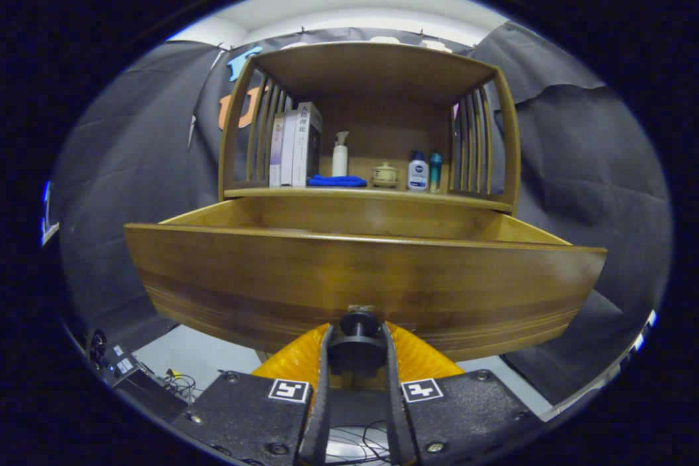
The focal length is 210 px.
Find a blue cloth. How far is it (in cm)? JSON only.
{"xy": [337, 180], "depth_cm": 51.5}
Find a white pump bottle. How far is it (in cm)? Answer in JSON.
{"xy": [340, 153], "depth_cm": 58.1}
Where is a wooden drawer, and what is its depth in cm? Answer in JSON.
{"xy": [365, 284], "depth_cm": 13.5}
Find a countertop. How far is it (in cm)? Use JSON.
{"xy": [368, 194], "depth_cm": 32.1}
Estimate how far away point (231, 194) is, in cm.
32.7
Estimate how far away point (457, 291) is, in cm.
13.7
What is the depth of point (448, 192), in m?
0.62
